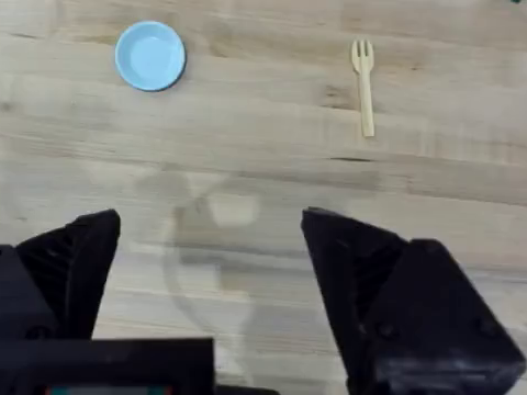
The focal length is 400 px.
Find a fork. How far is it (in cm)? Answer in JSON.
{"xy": [365, 70], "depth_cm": 47.0}
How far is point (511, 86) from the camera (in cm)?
48.0
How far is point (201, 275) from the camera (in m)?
0.466
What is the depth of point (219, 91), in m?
0.469
